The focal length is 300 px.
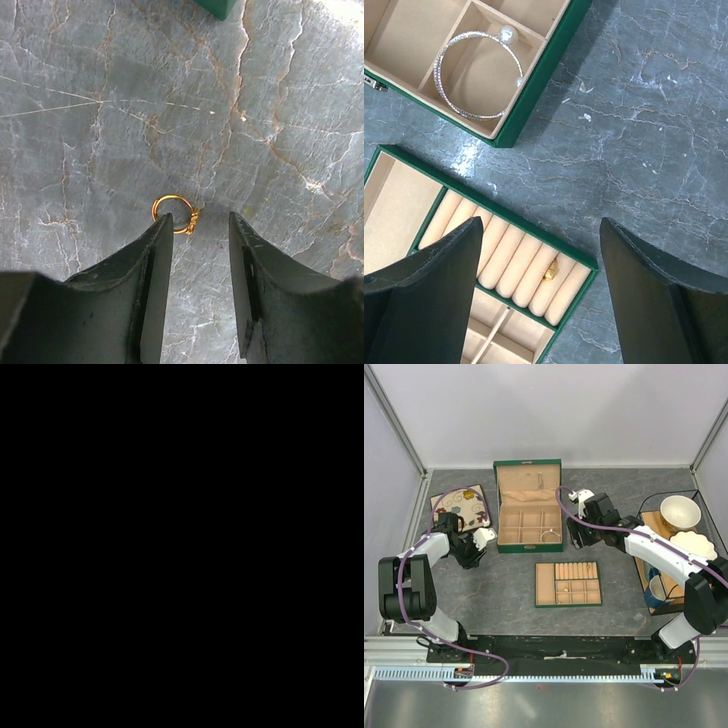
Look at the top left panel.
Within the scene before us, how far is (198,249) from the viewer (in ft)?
0.537

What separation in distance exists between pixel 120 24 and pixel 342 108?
4.03 inches

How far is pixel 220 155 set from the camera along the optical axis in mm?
142

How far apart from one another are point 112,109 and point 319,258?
0.434 ft

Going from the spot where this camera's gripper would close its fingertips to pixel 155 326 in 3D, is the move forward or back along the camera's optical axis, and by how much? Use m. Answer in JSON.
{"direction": "back", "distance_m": 0.054}

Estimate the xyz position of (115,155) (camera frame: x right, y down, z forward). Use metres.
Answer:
(-0.032, -0.013, 0.148)

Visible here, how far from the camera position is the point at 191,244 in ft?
0.534

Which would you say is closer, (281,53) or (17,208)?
(281,53)

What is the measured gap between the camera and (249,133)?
0.136m

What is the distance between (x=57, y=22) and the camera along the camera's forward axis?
0.420 ft

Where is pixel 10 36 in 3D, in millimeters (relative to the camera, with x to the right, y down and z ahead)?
(-74, -62, 132)

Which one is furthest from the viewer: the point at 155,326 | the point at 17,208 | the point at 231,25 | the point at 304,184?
the point at 17,208

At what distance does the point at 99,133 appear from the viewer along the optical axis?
0.144 meters

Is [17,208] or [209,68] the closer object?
[209,68]

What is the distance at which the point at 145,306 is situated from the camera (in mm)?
78

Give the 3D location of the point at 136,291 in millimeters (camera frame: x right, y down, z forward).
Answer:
(-11, 26, 72)

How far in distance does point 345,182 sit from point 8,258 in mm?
191

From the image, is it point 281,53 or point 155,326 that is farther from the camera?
point 281,53

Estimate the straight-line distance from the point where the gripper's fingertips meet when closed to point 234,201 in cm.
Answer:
2.0

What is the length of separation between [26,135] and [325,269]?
171 millimetres

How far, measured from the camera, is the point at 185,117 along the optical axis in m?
0.137

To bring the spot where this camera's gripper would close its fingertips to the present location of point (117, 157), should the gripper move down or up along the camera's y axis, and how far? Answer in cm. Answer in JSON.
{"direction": "up", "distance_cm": 3.1}

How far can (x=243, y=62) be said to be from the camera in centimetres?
12.5

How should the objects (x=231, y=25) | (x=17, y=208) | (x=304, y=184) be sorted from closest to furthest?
(x=231, y=25), (x=304, y=184), (x=17, y=208)

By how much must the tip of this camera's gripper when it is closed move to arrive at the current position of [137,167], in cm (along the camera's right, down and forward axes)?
(-3.1, -2.6, 0.0)

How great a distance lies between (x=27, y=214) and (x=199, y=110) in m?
0.108

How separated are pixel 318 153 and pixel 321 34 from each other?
0.168 feet
